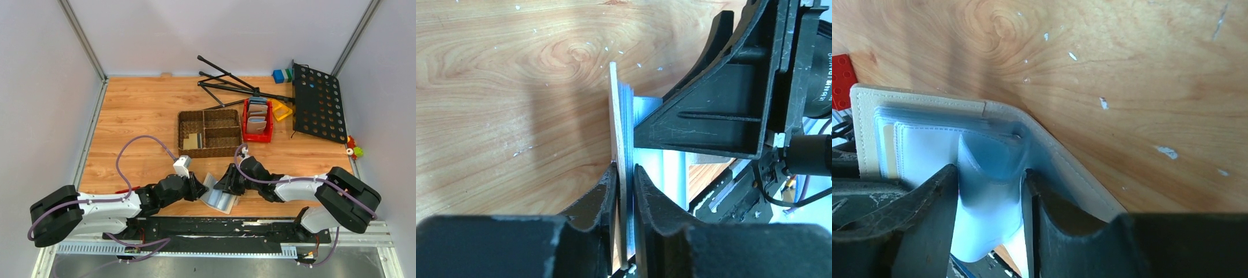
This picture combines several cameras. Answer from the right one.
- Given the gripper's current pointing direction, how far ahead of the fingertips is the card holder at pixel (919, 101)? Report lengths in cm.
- About 1.3 centimeters.
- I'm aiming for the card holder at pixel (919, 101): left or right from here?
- Left.
